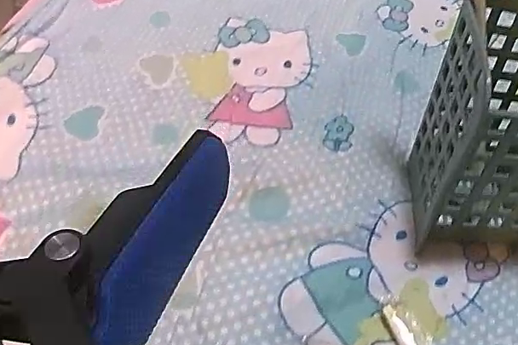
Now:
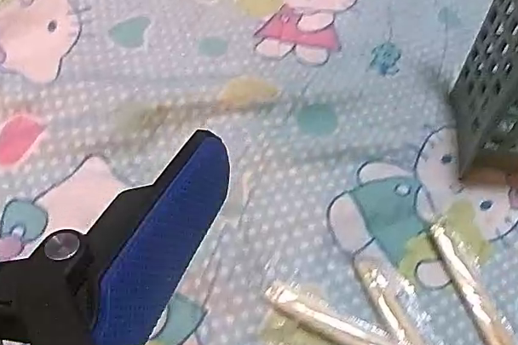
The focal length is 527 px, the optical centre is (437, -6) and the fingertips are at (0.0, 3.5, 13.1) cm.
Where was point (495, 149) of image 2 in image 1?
[449, 223]
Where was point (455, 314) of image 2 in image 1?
out of view
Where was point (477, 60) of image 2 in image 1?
[426, 135]
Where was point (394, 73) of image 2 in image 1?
[346, 149]
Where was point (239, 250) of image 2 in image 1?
[194, 340]
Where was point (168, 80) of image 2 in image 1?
[122, 171]
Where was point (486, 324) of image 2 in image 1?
out of view
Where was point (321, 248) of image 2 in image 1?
[274, 335]
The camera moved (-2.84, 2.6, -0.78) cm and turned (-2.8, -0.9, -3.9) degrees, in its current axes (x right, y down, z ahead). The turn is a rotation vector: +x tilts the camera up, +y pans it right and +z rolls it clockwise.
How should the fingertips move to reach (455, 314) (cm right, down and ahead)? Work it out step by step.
Same point in image 1: out of view, so can't triangulate
Depth by eye ≈ 20.0 cm
Right of the camera ≈ 0.8 cm
Down from the camera ≈ 14.0 cm
From the fingertips = (right, down, depth) - fingertips = (0.8, 14.0, 20.0) - (0.0, 3.5, 13.1) = (0.8, 10.5, 6.9) cm
Would the fingertips close on that exact spot? no
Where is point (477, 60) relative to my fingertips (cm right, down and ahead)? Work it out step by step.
Same point in image 1: (426, 135)
Lens distortion: small
Corrected for the turn = (426, 135) rotated by (2.8, 0.9, 3.9) degrees = (426, 107)
Shift in x = 426 - 477 = -51 px
Pixels from centre = 426 - 437 = -11 px
Depth = (focal length * move right - pixels from centre * move ahead) / shift = (527 * (-2.84) - (-11) * (-0.78)) / (-51) = (-1496.68 - 8.58) / (-51) = -1505.26 / (-51) = 29.5 cm
Right of the camera = (x - centre x) * depth / focal length = (477 - 437) * 29.5 / 527 = 2.2 cm
Down from the camera = (y - centre y) * depth / focal length = (60 - (-6)) * 29.5 / 527 = 3.7 cm
From the fingertips = (right, down, depth) - fingertips = (2.2, 3.7, 29.5) - (0.0, 3.5, 13.1) = (2.2, 0.2, 16.4) cm
Would the fingertips close on that exact spot? no
